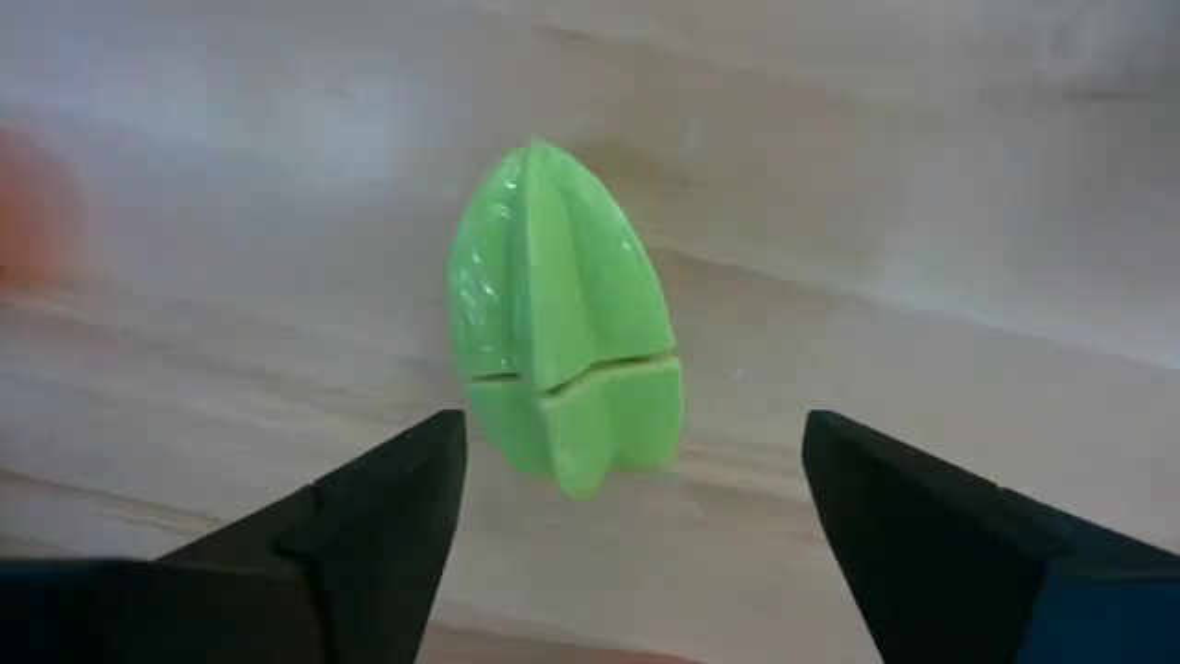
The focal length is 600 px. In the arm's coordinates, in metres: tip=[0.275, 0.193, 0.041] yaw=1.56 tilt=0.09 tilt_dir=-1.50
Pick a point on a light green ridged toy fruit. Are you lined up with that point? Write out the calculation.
Light green ridged toy fruit: pixel (561, 332)
Going straight down, the gripper lands at: (650, 399)
Offset right in the picture: about -0.018 m
Offset up in the picture: about 0.017 m
Picture right, in the arm's axes = (cos(yaw), sin(yaw)) = (cos(1.56), sin(1.56)) = (0.011, 1.000)
Picture up, in the arm's axes = (-sin(yaw), cos(yaw)) = (-1.000, 0.011)
Move = offset right * picture right + offset up * picture up = -0.018 * (0.011, 1.000) + 0.017 * (-1.000, 0.011) = (-0.017, -0.018) m
New position = tip + move = (0.275, 0.193) + (-0.017, -0.018) = (0.258, 0.175) m
Distance to move = sqrt((-0.017)^2 + (-0.018)^2) = 0.025 m
Lined up (within 0.02 m)? 0.025 >= 0.02, so no
